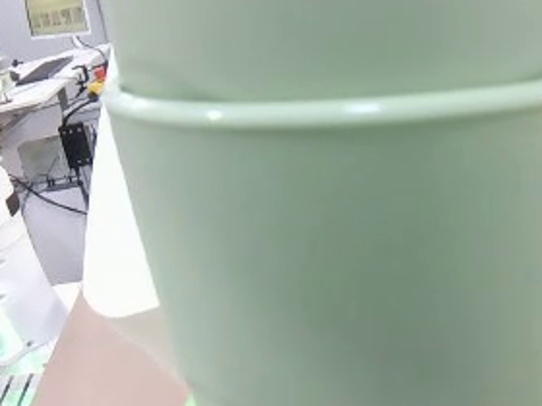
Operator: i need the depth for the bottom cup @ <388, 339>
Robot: 7.2 centimetres
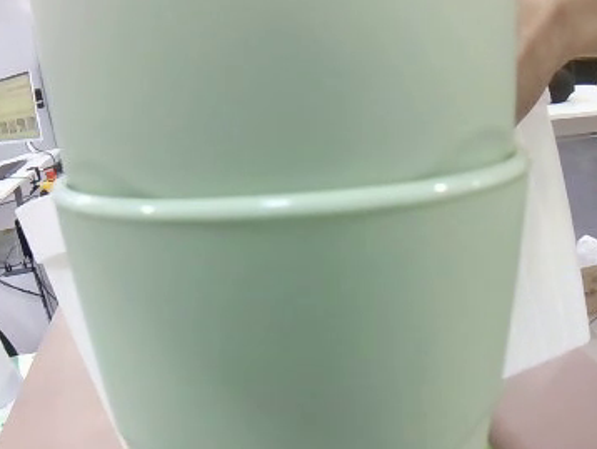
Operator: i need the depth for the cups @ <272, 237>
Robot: 6.3 centimetres
